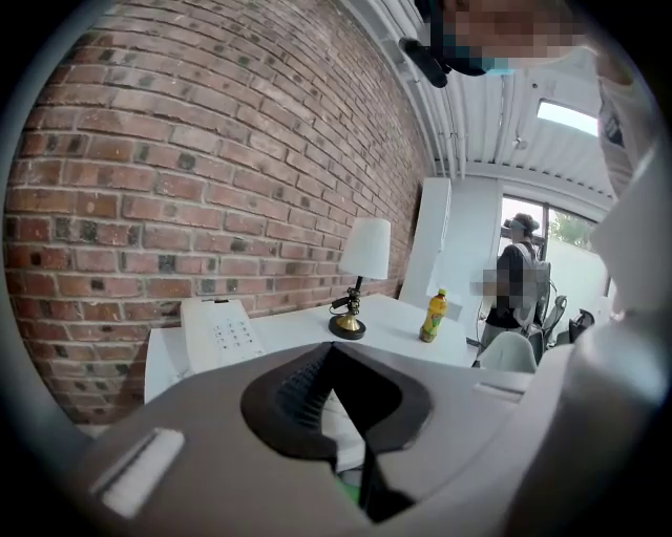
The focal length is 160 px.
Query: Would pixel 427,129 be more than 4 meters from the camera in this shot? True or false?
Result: false
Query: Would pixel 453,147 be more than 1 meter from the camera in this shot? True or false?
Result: true
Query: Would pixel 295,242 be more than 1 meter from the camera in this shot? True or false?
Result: false
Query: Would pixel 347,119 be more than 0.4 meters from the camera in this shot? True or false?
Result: true
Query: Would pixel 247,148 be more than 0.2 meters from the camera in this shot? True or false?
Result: true
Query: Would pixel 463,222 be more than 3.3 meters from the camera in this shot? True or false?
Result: false
